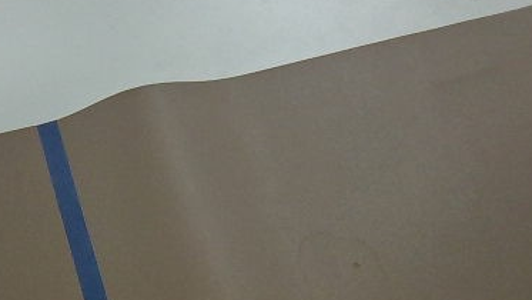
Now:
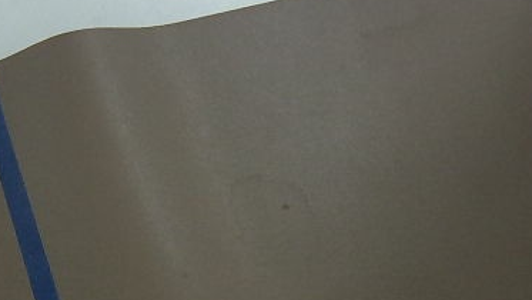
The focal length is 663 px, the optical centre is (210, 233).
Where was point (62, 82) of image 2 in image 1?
[128, 137]
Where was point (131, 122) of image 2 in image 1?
[198, 177]
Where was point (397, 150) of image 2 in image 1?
[472, 206]
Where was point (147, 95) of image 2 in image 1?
[214, 149]
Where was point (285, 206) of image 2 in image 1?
[356, 265]
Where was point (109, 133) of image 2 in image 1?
[175, 189]
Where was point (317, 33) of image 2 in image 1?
[387, 83]
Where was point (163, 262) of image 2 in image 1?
out of view
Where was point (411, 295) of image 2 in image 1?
out of view
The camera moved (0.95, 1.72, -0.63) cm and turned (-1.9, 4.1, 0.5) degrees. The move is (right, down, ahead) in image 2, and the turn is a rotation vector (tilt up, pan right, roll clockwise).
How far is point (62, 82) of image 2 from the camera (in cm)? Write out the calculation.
Same point in image 1: (128, 137)
Lens distortion: small
Corrected for the turn = (128, 137) rotated by (1.9, -4.1, -0.5) degrees = (78, 114)
Shift in y = 114 − 82 = 32 px
Pixels from centre = 114 − 233 = -119 px
Depth = (focal length × move down − pixels from centre × move ahead) ÷ shift = (663 × 1.72 − (-119) × (-0.63)) ÷ 32 = (1140.36 − 74.97) ÷ 32 = 1065.39 ÷ 32 = 33.3 cm
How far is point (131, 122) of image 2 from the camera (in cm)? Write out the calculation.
Same point in image 1: (198, 177)
Lens distortion: small
Corrected for the turn = (198, 177) rotated by (1.9, -4.1, -0.5) degrees = (150, 155)
Shift in y = 155 − 122 = 33 px
Pixels from centre = 155 − 233 = -78 px
Depth = (focal length × move down − pixels from centre × move ahead) ÷ shift = (663 × 1.72 − (-78) × (-0.63)) ÷ 33 = (1140.36 − 49.14) ÷ 33 = 1091.22 ÷ 33 = 33.1 cm
